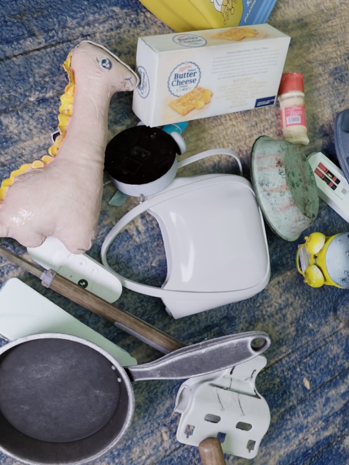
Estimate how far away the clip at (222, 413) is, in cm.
81.9
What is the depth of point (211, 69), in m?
0.77
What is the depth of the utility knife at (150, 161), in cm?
81.3
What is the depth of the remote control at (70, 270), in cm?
75.7
